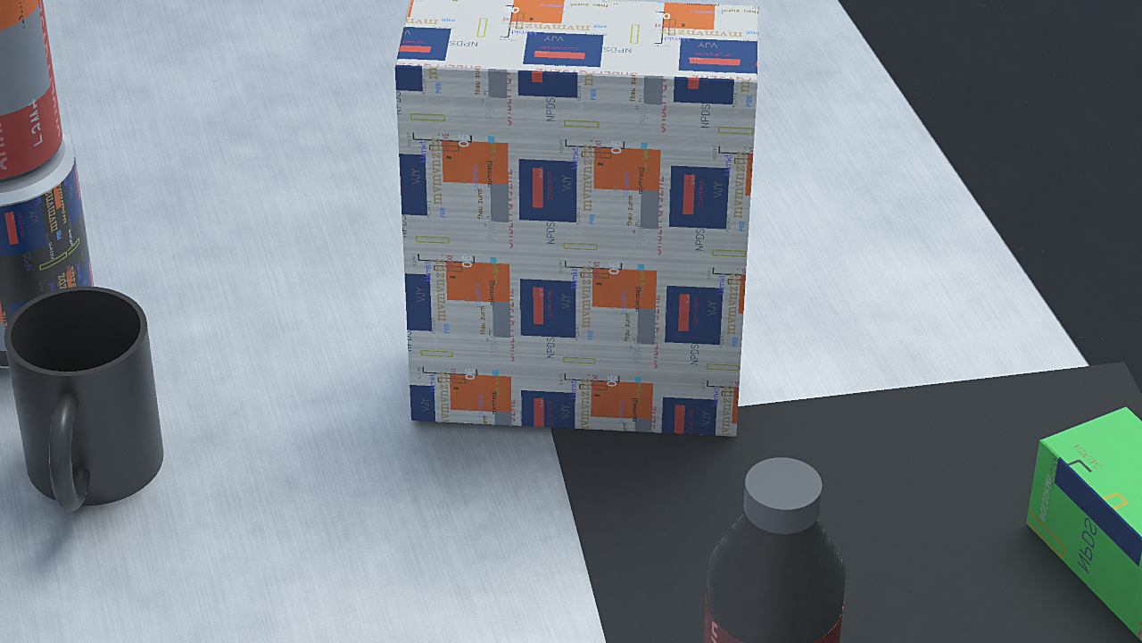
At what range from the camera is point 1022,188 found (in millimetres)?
2878

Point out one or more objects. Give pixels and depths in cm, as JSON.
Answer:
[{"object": "mug", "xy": [86, 411], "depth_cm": 118.4}]

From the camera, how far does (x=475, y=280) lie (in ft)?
3.96

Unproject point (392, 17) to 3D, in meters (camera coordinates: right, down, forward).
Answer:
(-0.109, -0.185, 1.556)

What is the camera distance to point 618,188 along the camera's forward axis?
1169mm

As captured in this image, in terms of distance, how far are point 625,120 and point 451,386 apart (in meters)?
0.18

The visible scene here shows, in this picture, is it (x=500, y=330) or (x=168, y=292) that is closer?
(x=500, y=330)

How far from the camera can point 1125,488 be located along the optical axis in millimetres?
1152

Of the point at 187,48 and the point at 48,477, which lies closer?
the point at 48,477

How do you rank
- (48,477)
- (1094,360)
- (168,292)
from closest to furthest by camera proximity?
(48,477) < (168,292) < (1094,360)

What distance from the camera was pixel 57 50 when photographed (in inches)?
60.09

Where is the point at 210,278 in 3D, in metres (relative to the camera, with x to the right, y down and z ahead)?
(-0.191, -0.023, 1.357)

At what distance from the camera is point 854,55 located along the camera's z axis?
152.6 cm

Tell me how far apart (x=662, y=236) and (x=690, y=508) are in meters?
0.13

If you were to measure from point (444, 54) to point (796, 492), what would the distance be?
0.906 ft

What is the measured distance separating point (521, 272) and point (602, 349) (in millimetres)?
59

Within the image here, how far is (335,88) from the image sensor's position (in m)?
1.50

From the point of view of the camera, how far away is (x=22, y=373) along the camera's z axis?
1.18 metres
